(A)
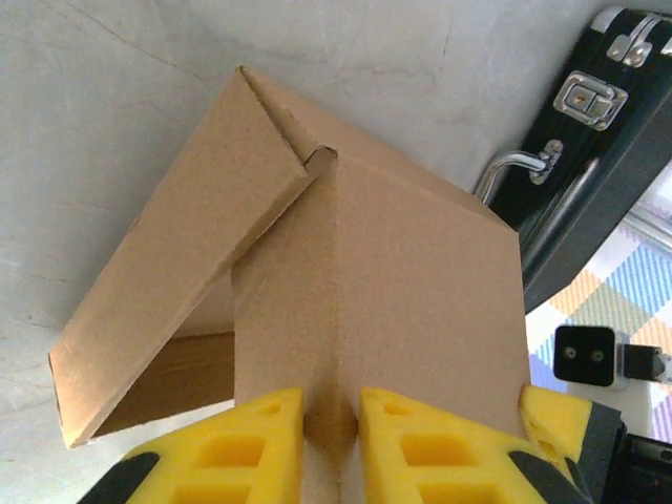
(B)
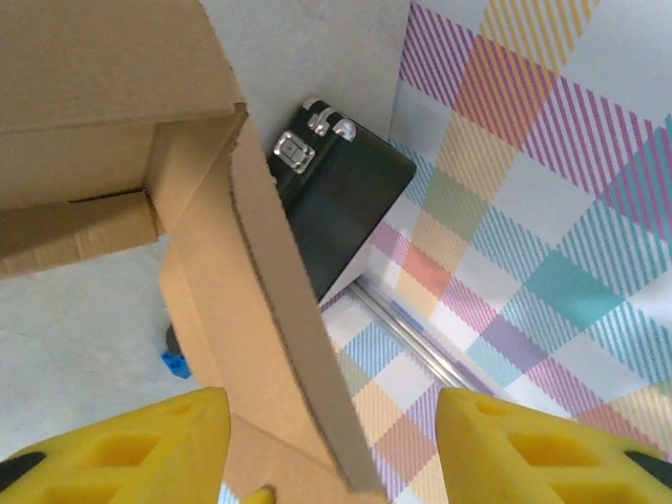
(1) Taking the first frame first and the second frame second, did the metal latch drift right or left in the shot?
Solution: left
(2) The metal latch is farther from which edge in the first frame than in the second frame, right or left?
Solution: left
